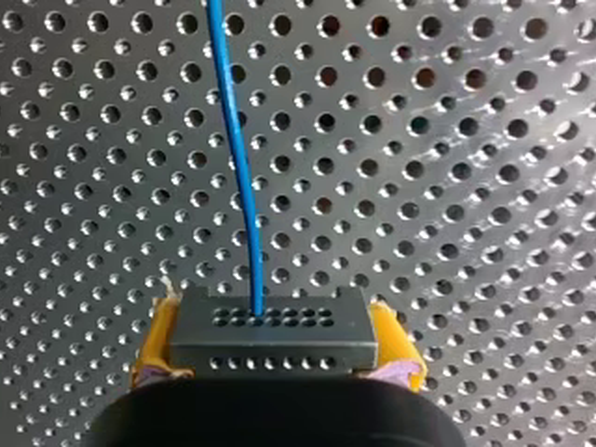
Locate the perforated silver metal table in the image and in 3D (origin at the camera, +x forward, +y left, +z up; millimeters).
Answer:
(472, 187), at (259, -78, 16)

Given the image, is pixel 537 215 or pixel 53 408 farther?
pixel 53 408

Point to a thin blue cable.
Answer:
(237,157)

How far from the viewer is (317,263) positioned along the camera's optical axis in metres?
0.283

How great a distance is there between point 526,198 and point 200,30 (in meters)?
0.163

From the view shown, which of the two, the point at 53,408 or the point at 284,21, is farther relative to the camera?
the point at 53,408

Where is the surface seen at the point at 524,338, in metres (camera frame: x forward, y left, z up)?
(0.289, -0.114, -0.058)

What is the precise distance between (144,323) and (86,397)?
72 mm

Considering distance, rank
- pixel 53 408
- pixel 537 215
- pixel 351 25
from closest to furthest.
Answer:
pixel 351 25 → pixel 537 215 → pixel 53 408

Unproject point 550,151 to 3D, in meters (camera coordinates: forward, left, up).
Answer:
(0.249, -0.108, 0.031)

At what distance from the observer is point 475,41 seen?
0.233m

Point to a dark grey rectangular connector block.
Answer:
[272, 326]

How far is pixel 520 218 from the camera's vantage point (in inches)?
10.35

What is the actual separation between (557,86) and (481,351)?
0.442ft

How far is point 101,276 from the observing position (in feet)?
0.981

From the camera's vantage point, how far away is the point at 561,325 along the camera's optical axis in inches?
11.18

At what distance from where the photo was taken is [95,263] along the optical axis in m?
0.299

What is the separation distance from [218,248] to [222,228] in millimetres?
12

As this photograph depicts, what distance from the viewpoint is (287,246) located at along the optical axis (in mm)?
280

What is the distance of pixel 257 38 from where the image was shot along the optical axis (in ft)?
0.787
